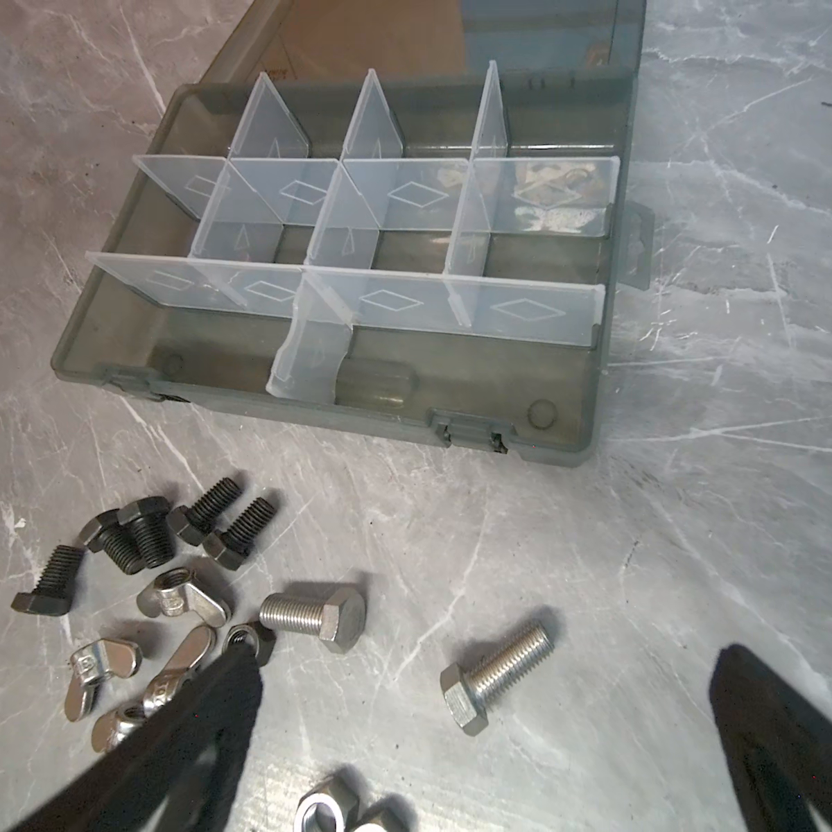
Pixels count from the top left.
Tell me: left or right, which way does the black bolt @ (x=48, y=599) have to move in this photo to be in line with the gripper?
right
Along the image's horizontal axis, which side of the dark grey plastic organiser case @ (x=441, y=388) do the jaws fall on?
right
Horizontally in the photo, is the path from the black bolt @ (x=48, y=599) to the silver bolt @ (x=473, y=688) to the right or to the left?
right
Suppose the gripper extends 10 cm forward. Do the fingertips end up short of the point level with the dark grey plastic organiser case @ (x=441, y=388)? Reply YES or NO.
YES
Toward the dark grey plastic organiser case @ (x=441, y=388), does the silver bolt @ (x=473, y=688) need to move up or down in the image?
up
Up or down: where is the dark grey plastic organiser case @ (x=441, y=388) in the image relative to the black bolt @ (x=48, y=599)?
up
